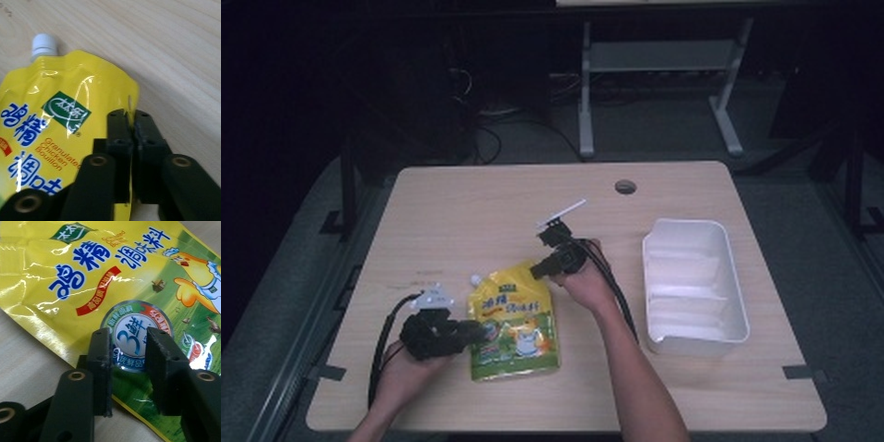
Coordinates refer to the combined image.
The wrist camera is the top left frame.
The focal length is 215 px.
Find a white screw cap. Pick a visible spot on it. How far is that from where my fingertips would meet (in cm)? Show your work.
Where the fingertips would meet: at (121, 126), depth ≈ 11.2 cm
White screw cap: at (45, 45), depth ≈ 17.0 cm
Forward = object depth − fingertip depth = 17.0 − 11.2 = 5.8 cm
Right of the fingertips ≈ -5.7 cm
Down from the fingertips ≈ -6.1 cm
Distance = √(forward² + right² + down²) = √(5.8² + (-5.7)² + (-6.1)²) = 10.2 cm
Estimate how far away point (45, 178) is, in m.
0.135
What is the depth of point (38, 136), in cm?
14.5
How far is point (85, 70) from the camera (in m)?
0.155
